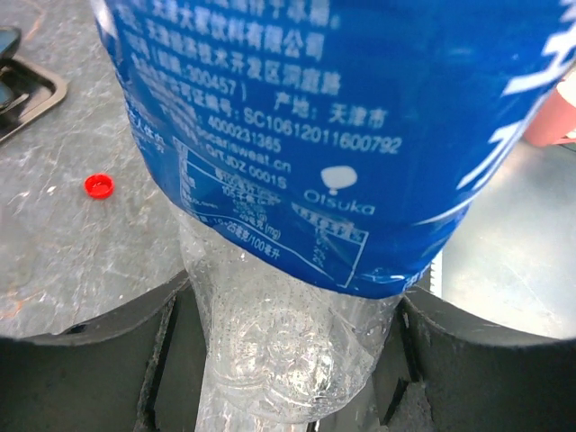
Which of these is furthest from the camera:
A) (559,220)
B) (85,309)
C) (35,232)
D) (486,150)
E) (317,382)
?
(559,220)

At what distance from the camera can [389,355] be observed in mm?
106

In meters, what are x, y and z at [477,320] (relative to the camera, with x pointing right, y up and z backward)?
(0.043, -0.024, -0.082)

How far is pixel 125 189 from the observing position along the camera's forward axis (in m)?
0.420

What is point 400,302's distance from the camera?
9.7 cm

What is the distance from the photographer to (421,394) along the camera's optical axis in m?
0.081

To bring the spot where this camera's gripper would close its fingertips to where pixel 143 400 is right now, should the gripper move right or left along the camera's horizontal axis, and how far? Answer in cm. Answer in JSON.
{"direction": "left", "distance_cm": 3.1}

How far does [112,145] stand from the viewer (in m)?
0.448

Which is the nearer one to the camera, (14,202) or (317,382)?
(317,382)

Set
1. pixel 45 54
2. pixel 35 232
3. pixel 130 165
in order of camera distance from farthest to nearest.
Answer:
pixel 45 54, pixel 130 165, pixel 35 232

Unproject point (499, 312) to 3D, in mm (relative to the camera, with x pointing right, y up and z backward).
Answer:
(273, -126, -463)

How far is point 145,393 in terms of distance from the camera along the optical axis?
0.250 feet

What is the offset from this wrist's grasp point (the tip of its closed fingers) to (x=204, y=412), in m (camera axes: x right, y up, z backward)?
(-0.079, -0.160, -0.170)

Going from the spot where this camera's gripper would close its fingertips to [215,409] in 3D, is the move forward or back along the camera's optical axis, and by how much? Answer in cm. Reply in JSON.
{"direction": "forward", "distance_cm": 17.4}

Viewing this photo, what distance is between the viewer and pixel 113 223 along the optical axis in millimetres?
394

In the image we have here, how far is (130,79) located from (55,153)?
445mm

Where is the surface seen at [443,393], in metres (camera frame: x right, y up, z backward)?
(0.030, -0.035, -0.069)

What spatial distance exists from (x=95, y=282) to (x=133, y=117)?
342mm

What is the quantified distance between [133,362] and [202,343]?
0.172ft

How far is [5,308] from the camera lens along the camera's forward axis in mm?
323

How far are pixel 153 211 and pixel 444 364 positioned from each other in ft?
1.307

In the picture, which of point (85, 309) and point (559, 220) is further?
point (559, 220)

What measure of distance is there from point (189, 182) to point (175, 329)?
45 mm

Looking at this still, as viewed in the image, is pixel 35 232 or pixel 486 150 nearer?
pixel 486 150

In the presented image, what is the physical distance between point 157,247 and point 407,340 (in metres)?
0.352

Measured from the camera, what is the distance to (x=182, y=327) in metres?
0.101

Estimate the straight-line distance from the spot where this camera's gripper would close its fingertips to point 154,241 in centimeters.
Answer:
29.0
